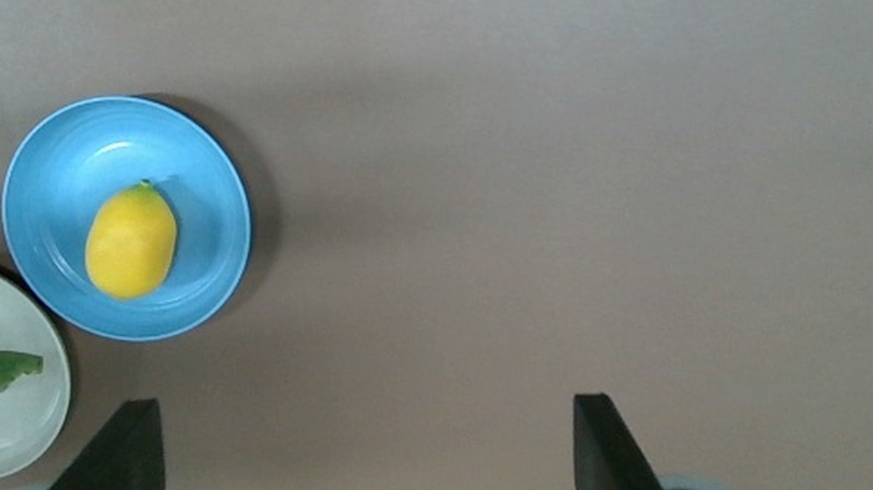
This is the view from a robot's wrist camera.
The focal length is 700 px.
the lemon L-R distance from jaws	left: 0.194 m
end effector to the lemon axial	0.338 m
